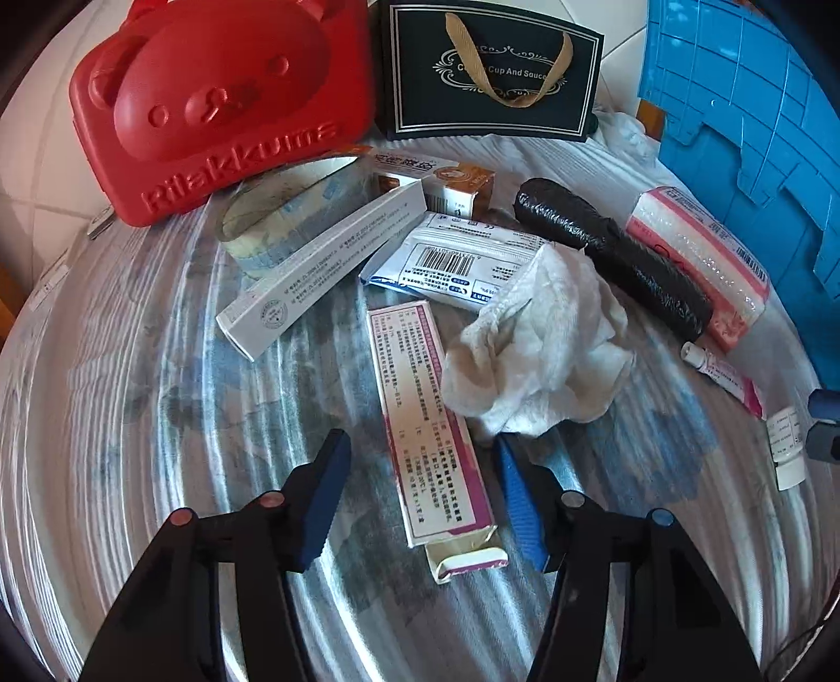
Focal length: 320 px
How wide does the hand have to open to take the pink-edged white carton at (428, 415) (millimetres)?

~27 millimetres

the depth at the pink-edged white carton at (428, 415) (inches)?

~4.5 inches

